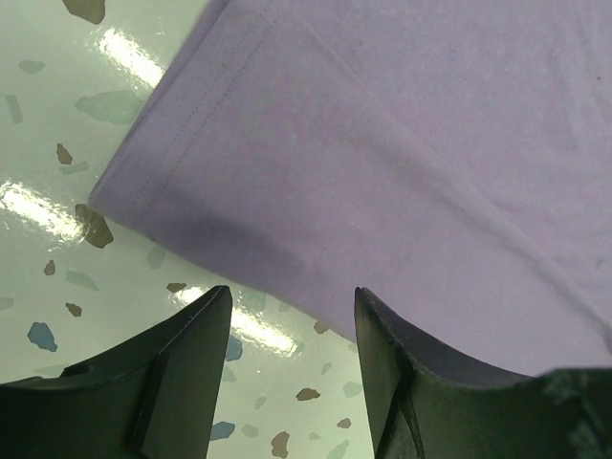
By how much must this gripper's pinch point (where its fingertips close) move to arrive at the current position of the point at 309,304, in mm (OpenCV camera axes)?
(7, 16, 63)

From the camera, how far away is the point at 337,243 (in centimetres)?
20.9

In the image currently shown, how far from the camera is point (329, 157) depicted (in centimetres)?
19.6

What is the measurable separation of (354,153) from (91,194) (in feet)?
0.420

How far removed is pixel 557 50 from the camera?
0.771 ft

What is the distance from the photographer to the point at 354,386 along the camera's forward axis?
0.237 meters

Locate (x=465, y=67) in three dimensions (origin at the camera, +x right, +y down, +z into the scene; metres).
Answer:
(0.089, -0.096, 0.214)

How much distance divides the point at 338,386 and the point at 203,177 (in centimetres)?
15.1

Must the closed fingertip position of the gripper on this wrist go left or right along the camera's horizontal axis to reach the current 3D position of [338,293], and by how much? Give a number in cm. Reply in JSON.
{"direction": "right", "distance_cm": 2.4}

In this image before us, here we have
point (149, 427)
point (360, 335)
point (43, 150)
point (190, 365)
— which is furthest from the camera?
point (43, 150)

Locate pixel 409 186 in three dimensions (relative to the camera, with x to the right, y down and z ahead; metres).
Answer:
(0.057, -0.027, 0.218)

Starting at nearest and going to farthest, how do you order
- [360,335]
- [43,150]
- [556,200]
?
[360,335]
[43,150]
[556,200]

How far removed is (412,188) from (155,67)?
5.79 inches

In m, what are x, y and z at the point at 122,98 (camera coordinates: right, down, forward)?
(-0.081, -0.058, 0.158)

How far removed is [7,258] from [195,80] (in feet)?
0.363

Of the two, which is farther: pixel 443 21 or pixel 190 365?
pixel 443 21

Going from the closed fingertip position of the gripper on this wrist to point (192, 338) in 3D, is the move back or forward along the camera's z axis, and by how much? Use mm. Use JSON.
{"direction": "back", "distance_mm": 51}

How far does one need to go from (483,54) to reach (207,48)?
15.8 cm

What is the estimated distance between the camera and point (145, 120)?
0.535 ft

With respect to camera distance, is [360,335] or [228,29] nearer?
[360,335]

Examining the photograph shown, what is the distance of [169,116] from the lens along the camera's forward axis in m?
0.166

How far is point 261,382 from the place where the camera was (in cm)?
21.2

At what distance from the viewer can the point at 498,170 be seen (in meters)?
0.239

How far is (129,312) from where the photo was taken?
178 millimetres

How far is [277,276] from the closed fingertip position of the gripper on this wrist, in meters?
0.054

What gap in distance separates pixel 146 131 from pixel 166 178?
0.022 m

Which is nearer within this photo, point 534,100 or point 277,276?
point 277,276
